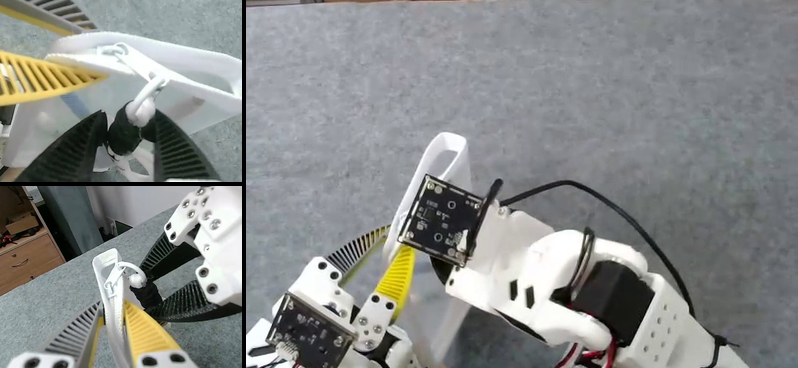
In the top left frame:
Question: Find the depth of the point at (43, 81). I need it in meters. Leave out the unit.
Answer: 0.098

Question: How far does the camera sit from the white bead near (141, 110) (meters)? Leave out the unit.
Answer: 0.103

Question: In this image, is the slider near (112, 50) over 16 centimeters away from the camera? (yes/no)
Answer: No.

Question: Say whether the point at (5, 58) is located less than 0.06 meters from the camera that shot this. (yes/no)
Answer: No.

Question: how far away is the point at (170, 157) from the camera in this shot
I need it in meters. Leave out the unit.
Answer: 0.093

